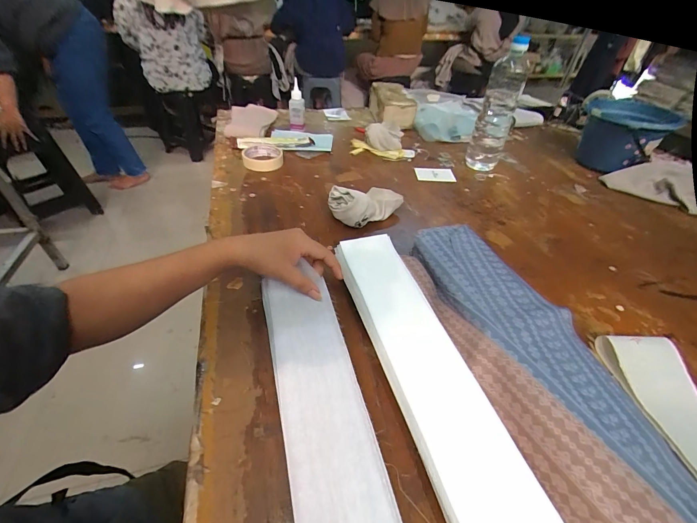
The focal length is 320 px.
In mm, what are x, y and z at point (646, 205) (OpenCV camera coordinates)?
(625, -118, 673)

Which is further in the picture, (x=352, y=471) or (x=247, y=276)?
(x=247, y=276)

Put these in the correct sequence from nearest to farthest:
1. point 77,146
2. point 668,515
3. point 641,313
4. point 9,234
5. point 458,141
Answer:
point 668,515, point 641,313, point 458,141, point 9,234, point 77,146

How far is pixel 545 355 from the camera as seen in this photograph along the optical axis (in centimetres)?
32.9

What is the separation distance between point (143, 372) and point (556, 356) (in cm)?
122.7

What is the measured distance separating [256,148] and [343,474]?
703 millimetres

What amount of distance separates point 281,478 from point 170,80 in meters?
2.337

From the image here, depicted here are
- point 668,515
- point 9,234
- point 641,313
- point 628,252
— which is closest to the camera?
point 668,515

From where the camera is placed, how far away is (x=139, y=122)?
2060 mm

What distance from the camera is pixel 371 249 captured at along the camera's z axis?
461 mm

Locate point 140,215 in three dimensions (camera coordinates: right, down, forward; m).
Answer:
(-1.287, -0.286, 1.987)

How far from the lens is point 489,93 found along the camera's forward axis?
2.176 ft

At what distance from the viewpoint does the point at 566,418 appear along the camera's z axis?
0.908ft

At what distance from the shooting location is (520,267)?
53.6 centimetres

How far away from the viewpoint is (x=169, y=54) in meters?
1.872

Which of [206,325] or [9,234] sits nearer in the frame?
[206,325]

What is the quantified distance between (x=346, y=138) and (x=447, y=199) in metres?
0.359

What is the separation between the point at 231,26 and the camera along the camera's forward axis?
1.661 m

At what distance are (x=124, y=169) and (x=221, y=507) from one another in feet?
6.914

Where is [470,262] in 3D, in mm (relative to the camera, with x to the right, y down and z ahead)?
(166, 1, 436)

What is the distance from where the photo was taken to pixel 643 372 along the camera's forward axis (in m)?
0.369

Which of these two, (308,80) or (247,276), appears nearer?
(247,276)

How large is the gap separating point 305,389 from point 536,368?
0.765 feet
